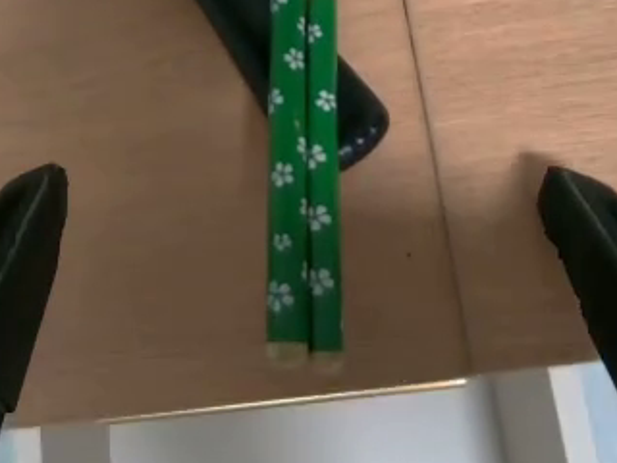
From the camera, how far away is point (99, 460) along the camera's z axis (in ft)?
1.654

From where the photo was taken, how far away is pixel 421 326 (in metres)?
0.144

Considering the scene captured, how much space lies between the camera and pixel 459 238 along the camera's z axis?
0.147 meters

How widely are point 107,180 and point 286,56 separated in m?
0.053

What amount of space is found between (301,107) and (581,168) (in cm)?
6.7

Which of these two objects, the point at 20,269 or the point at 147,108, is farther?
the point at 147,108

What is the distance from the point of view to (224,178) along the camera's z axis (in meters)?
0.151

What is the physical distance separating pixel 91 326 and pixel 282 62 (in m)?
0.075

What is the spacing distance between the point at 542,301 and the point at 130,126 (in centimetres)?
10.5

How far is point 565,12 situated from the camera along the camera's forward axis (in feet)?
0.512

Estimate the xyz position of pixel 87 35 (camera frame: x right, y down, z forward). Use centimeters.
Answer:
(-5.8, -5.1, 15.8)

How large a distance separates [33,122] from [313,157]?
74 millimetres

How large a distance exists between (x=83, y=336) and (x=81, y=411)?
1.7 centimetres

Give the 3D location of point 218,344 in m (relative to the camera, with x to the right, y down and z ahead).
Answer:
(-0.021, 0.026, 0.144)

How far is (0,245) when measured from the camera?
0.102 meters

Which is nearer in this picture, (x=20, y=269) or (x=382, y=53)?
(x=20, y=269)

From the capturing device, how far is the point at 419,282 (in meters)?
0.146

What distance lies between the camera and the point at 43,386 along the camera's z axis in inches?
5.57

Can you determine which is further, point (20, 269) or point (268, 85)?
point (268, 85)

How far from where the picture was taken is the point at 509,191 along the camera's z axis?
0.487 ft

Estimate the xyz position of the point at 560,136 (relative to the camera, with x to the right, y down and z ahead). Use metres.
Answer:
(0.059, -0.022, 0.151)
